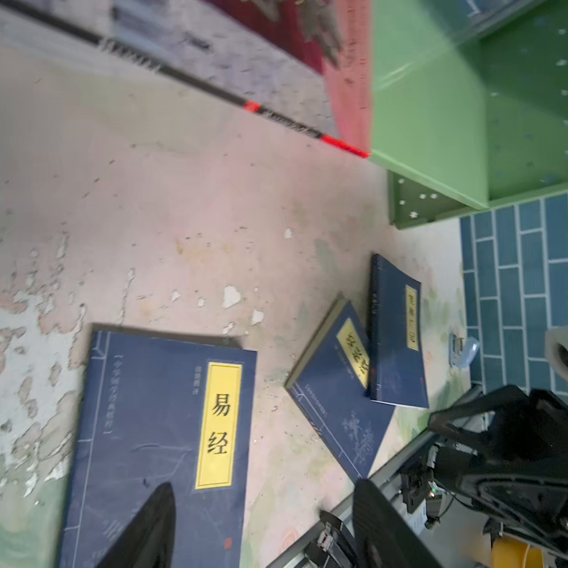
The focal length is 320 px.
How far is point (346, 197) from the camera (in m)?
0.415
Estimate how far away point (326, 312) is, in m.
0.381
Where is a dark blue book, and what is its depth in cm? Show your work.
Pixel: (166, 412)
Edges: (74, 448), (247, 464)
Span in the image = sqrt((247 - 74)^2 + (464 - 448)^2) = 174 px
Real span: about 13.0 cm
Depth = focal length * real span / span in the image = 320 * 13.0 / 174 = 23.9 cm
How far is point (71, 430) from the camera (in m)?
0.207
